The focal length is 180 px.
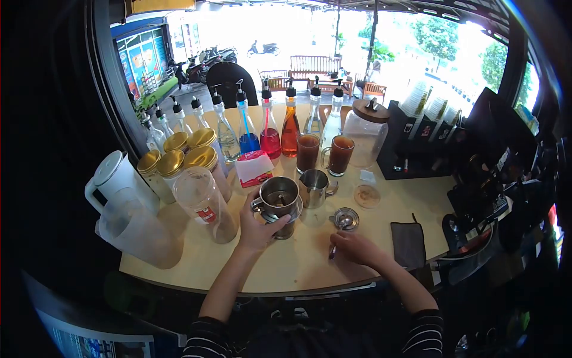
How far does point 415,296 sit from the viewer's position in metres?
0.26

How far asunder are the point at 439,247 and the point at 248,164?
67.4 centimetres

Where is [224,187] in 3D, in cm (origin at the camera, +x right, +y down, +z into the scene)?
(-18.7, 0.9, 50.2)

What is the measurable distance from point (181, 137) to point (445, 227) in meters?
0.98

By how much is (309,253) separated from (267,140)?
373 mm

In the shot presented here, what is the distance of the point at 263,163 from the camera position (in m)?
0.54

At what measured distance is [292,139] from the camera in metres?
0.60

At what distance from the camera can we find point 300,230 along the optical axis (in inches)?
18.91

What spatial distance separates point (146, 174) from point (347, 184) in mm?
624

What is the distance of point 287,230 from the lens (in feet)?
1.47

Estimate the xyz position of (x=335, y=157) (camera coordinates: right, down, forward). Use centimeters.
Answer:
(14.4, -8.5, 55.3)

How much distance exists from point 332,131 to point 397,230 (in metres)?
0.38

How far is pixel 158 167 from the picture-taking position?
478 millimetres

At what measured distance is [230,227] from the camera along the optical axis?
449 mm

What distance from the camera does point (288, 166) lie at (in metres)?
0.62

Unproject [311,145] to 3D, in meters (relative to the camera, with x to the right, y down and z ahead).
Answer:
(0.063, -0.113, 0.521)

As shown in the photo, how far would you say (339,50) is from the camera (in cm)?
694.7
